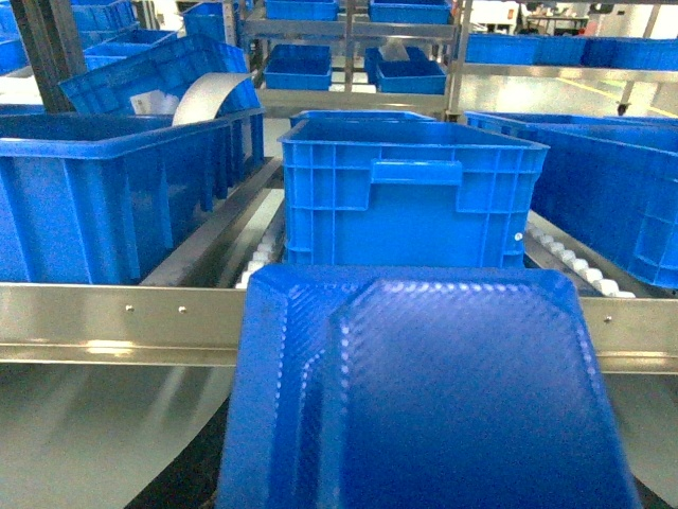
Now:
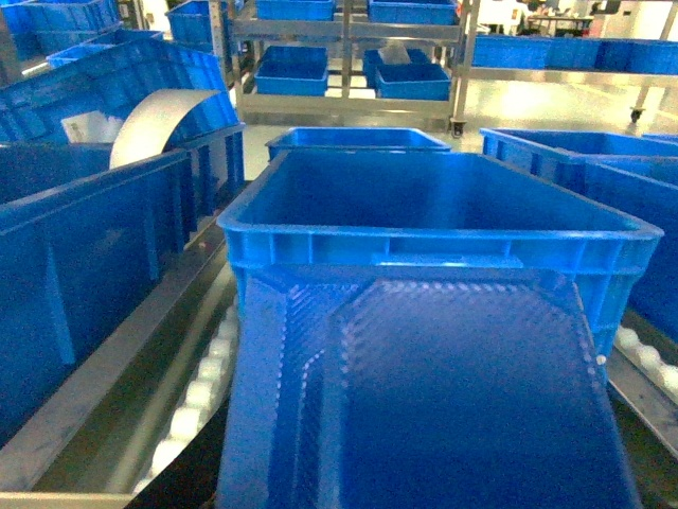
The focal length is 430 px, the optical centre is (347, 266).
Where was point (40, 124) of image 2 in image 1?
[114, 100]
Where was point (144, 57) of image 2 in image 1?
[195, 48]
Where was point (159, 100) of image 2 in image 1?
[210, 79]
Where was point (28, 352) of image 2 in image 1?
[151, 230]
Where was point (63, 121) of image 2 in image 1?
[131, 98]
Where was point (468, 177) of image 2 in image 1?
[447, 141]
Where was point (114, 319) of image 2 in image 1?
[189, 231]
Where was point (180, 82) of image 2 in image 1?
[220, 68]
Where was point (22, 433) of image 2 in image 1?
[156, 271]
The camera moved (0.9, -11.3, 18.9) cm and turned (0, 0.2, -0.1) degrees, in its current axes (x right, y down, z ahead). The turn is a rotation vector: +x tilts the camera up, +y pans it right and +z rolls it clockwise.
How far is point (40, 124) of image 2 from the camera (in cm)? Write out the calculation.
In image 1: (114, 100)
Lens distortion: small
Without the rotation = (114, 100) rotated by (0, -0.2, 0.1) degrees = (112, 99)
Disparity in x = 112 − 40 = 72 px
Pixels from centre = 112 − 347 = -235 px
Depth = (focal length × move right − pixels from centre × move ahead) ÷ disparity = (430 × 0.9 − (-235) × 18.9) ÷ 72 = (387 − (-4441.5)) ÷ 72 = 4828.5 ÷ 72 = 67.1 cm
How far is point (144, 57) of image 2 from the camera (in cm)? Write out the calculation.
In image 1: (195, 48)
Lens distortion: small
Without the rotation = (195, 48) rotated by (0, -0.2, 0.1) degrees = (194, 47)
Disparity in x = 194 − 144 = 50 px
Pixels from centre = 194 − 347 = -153 px
Depth = (focal length × move right − pixels from centre × move ahead) ÷ disparity = (430 × 0.9 − (-153) × 18.9) ÷ 50 = (387 − (-2891.7)) ÷ 50 = 3278.7 ÷ 50 = 65.6 cm
